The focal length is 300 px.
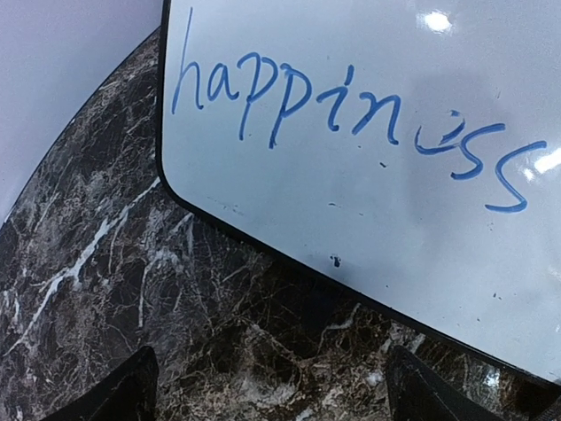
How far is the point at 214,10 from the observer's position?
4.58 inches

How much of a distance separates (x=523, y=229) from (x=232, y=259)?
155mm

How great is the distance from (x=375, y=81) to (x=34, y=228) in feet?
1.014

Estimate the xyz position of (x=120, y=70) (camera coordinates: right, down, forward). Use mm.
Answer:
(-174, -153, 276)

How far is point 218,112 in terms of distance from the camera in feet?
0.458

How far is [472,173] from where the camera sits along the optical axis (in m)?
0.093

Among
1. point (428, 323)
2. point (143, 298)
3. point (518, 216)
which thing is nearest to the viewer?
point (518, 216)

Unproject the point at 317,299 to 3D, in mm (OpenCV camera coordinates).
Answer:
(21, 50, 166)

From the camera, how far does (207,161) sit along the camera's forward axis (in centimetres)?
15.7

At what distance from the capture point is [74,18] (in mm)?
227

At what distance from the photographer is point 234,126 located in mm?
138

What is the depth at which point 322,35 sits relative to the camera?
0.329 feet

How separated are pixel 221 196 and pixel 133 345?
120mm

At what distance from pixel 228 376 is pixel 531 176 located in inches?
7.05

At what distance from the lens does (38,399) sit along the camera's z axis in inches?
6.67

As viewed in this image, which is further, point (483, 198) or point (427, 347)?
point (427, 347)

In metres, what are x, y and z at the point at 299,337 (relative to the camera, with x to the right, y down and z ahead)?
(0.011, 0.071, 0.160)

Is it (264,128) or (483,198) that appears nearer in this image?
(483,198)

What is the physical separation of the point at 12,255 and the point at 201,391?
244 millimetres

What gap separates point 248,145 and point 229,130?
13 mm

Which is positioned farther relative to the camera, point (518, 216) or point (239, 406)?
point (239, 406)

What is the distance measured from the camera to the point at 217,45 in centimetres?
12.4

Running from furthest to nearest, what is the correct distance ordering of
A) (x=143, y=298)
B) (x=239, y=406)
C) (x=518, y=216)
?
(x=143, y=298), (x=239, y=406), (x=518, y=216)
